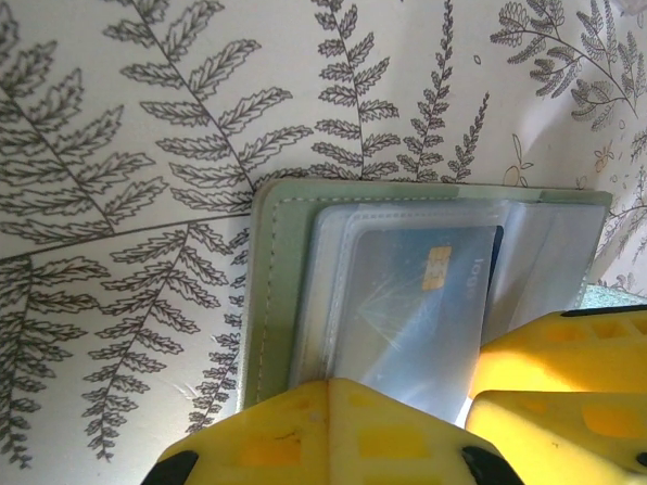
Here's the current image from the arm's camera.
Q1. Does point (575, 419) appear deeper in the image than point (23, 148)?
A1. Yes.

Q2. Work out how far the card holder near (266, 311) is from the camera's viewpoint.
A2. About 3.2 in.

Q3. For this image, determine the depth of point (585, 144).
A3. About 6.0 in.

Q4. Tell me the distance between the camera and point (253, 150).
A4. About 2.9 in.

Q5. Determine whether point (223, 374) is positioned farther from the camera than point (109, 33).
A5. Yes.

Q6. From the camera's point of view, is point (264, 116) more than 1 in away?
A6. Yes.

